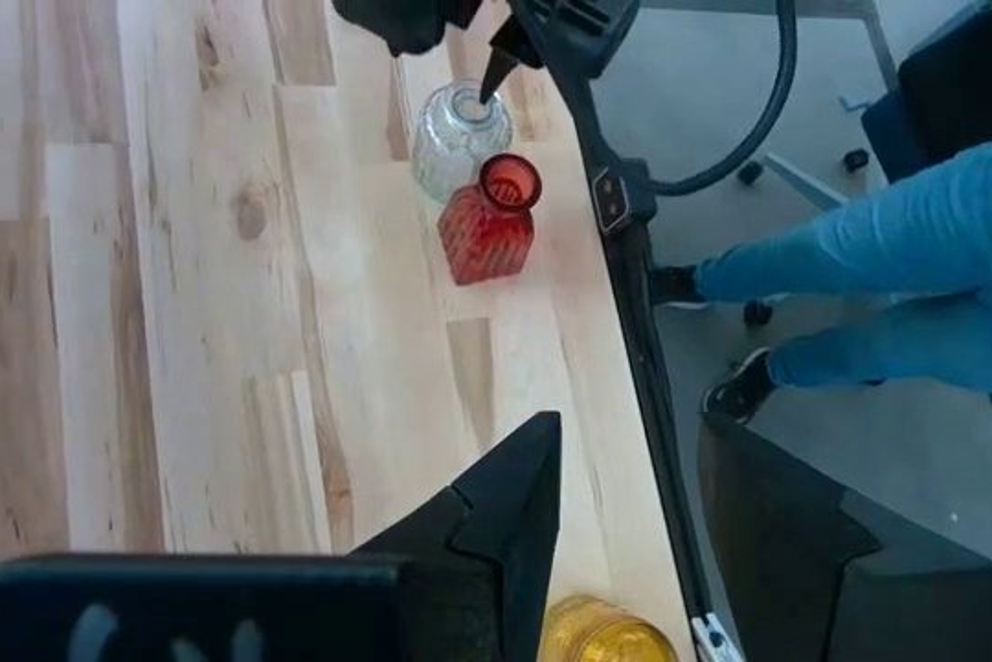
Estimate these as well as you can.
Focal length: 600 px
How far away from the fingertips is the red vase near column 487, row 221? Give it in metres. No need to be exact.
Roughly 0.28m.
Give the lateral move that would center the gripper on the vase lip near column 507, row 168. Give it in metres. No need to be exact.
Left 0.05m.
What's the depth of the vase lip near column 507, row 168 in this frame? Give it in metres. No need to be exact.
Roughly 0.35m.
